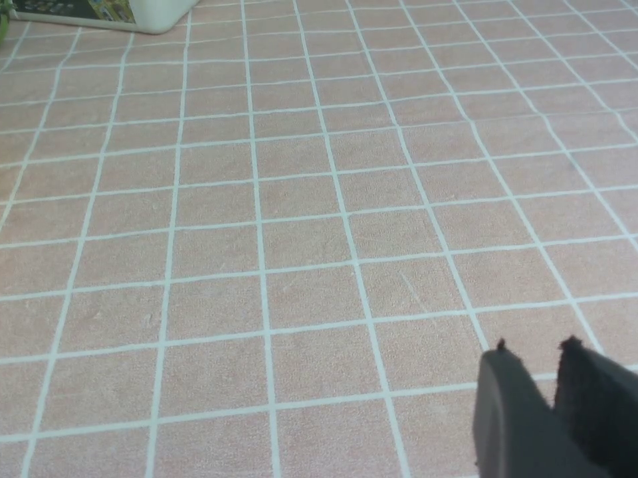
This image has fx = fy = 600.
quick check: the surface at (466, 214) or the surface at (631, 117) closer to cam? The surface at (466, 214)
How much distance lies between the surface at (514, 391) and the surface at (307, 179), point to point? 276 mm
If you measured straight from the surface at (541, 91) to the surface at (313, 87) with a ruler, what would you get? 160 mm
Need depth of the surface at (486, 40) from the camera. 488 mm
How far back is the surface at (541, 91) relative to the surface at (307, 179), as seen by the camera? 65 mm
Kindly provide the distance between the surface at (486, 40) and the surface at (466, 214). 214 mm
